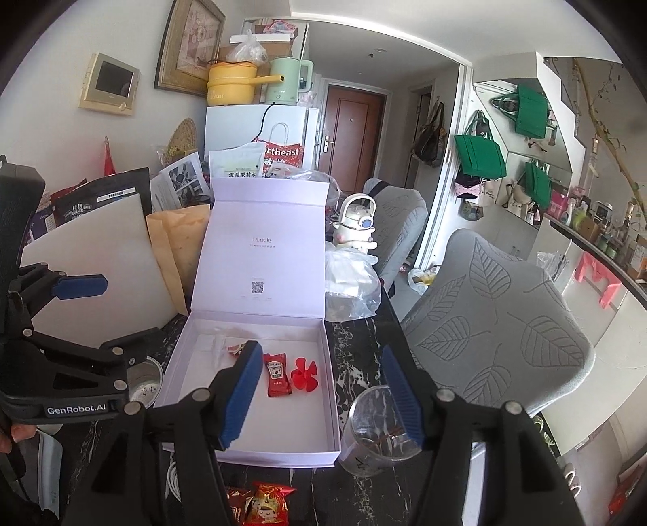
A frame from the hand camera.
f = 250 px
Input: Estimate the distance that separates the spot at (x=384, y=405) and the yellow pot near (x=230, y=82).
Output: 117.3 cm.
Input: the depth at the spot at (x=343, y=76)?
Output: 263.0 cm.
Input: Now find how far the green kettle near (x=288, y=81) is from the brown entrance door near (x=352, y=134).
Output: 310.2 cm.
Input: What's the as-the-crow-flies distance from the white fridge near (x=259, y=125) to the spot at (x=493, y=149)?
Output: 171.0 cm.
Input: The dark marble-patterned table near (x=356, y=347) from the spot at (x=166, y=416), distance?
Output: 39.3 cm.
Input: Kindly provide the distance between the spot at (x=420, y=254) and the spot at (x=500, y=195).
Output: 100.0 cm.
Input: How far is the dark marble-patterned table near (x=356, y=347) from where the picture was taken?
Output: 43.3 cm.
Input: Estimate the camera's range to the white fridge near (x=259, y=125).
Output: 89.7 cm.
